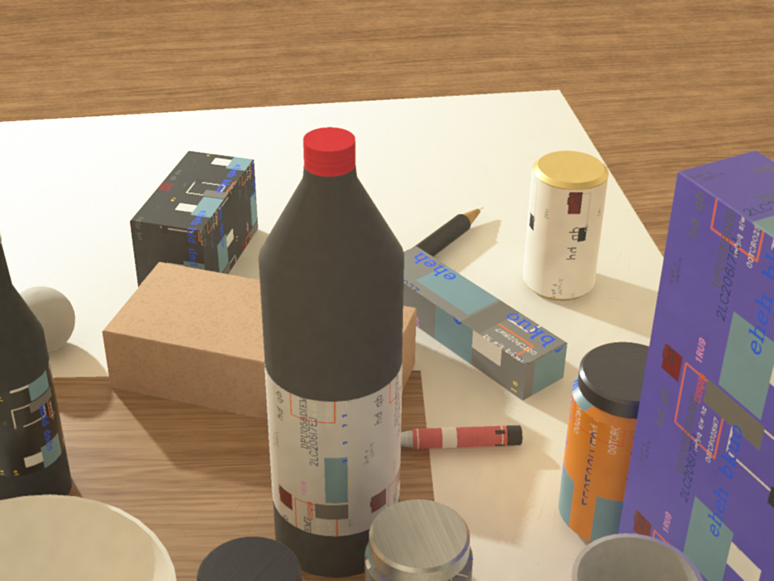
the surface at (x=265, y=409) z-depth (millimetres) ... 957
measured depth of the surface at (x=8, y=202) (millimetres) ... 1238
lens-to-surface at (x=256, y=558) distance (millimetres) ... 671
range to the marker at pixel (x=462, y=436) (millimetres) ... 929
